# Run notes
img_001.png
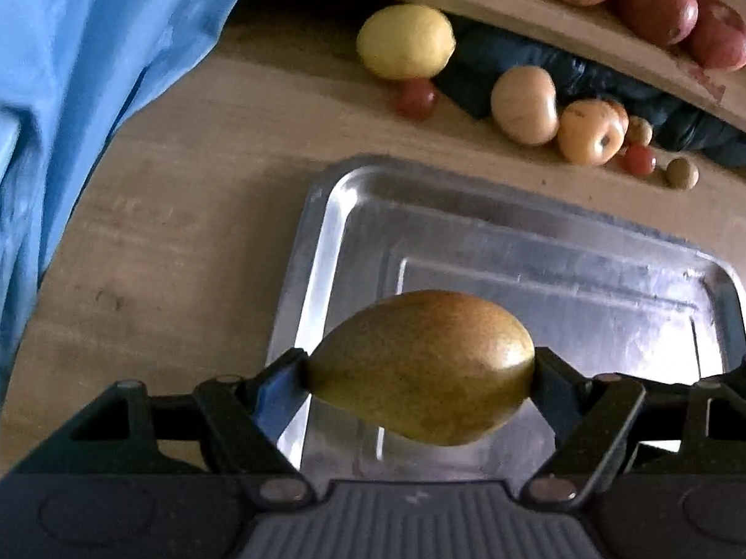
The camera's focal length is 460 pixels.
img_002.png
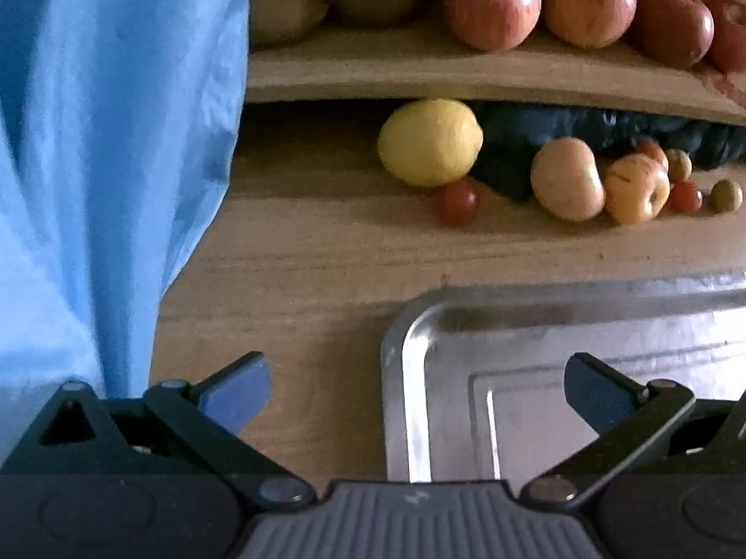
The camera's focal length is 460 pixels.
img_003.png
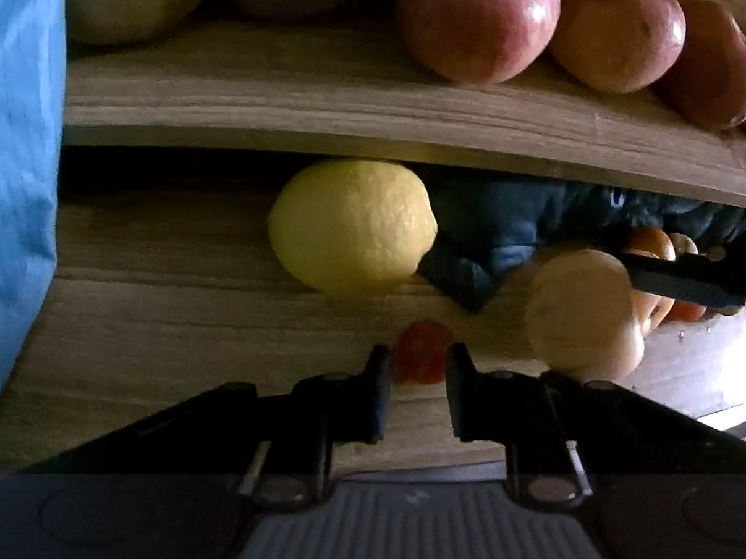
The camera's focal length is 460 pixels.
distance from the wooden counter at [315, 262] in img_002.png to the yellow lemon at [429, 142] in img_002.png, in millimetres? 95 mm
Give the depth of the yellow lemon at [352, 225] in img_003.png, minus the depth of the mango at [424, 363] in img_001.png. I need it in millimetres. 29 mm
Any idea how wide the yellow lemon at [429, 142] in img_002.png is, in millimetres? 64 mm
